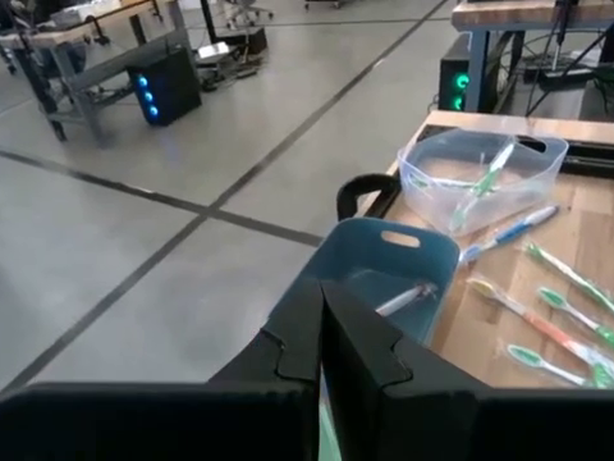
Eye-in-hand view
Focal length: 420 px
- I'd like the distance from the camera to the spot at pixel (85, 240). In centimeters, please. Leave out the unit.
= 218.3
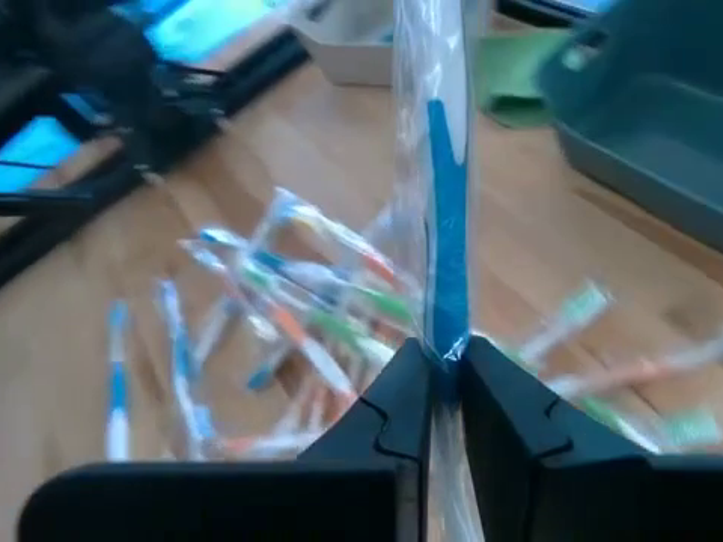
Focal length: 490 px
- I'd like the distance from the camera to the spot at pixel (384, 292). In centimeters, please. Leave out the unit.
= 34.5
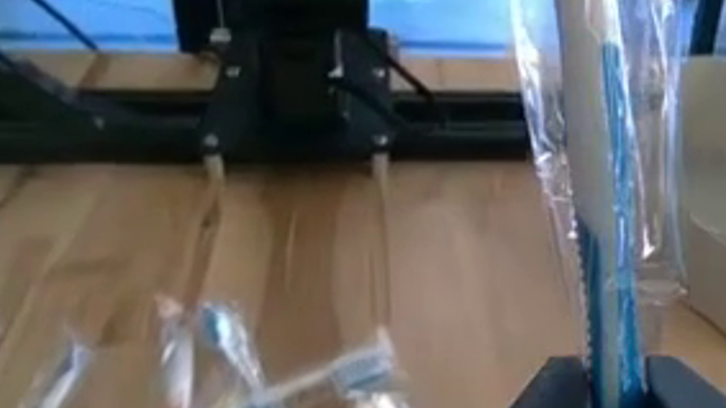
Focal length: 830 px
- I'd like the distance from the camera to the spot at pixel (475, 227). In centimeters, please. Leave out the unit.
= 51.9
